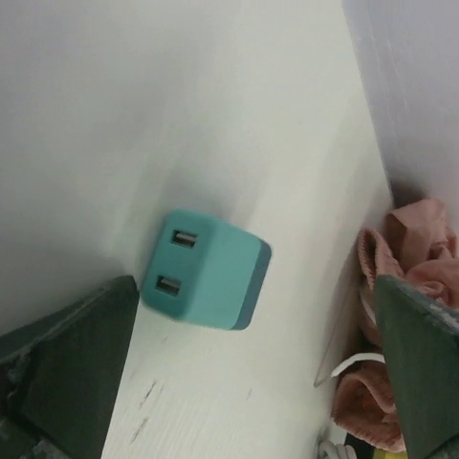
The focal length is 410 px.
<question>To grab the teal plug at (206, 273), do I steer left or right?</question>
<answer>Left</answer>
